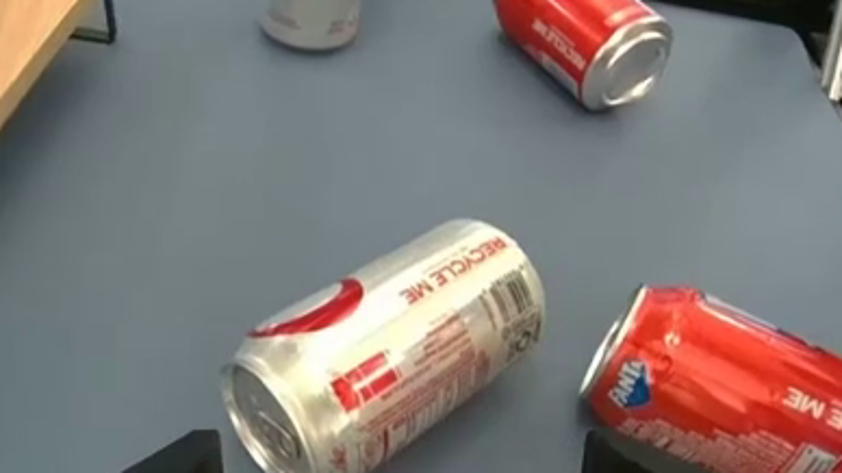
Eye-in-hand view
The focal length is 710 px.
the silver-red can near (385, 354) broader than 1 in Yes.
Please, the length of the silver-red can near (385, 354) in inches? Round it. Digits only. 5
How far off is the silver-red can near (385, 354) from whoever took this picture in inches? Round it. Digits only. 9
